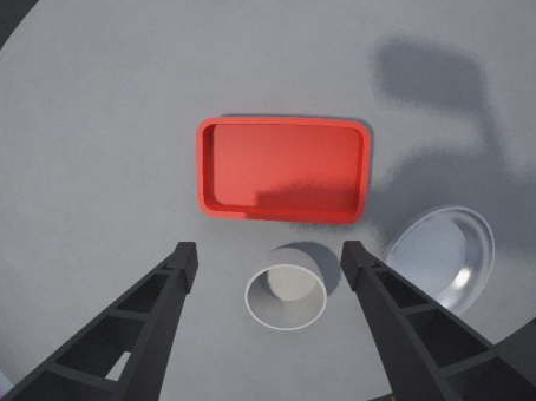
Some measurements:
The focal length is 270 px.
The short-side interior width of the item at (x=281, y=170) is 2 in.
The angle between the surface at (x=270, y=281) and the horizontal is 0°.
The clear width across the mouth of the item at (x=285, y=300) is 2 in.
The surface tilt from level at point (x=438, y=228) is 0°.
